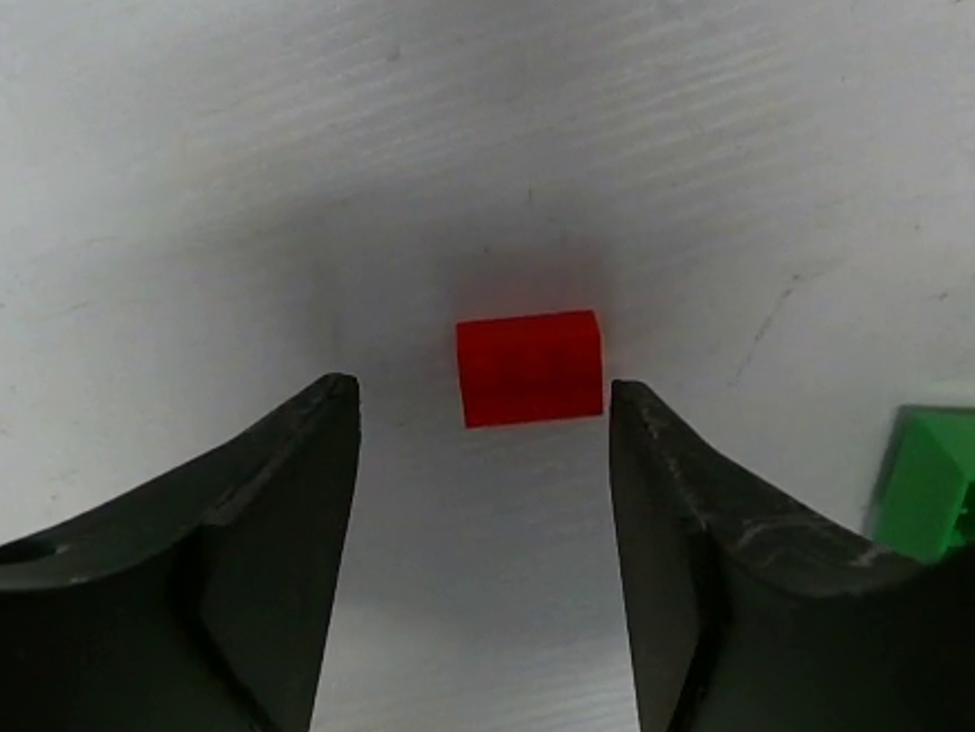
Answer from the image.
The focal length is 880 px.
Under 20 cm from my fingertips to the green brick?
Yes
